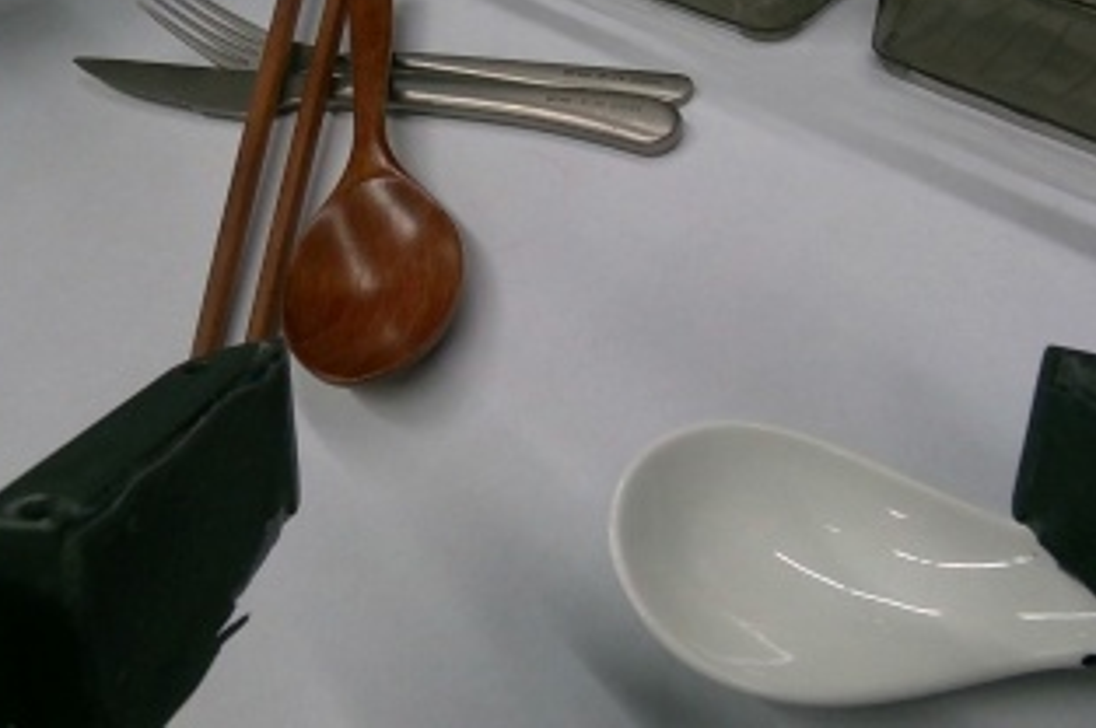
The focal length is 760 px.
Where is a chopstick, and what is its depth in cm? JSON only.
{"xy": [264, 316], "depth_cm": 18.0}
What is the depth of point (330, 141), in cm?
22.8
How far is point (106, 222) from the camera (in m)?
0.22
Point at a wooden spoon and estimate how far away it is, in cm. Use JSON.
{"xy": [372, 281], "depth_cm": 16.7}
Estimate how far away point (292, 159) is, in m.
0.21
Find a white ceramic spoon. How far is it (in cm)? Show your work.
Location: (828, 582)
Edge pixels: (615, 510), (1077, 664)
Size in pixels = sqrt((1077 - 615)^2 + (664 - 510)^2) = 487 px
Physical size ≈ 6.8 cm
Distance from the camera = focal length * physical size / size in pixels = 760 * 6.8 / 487 = 10.6 cm
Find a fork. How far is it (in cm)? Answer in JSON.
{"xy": [225, 36], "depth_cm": 28.0}
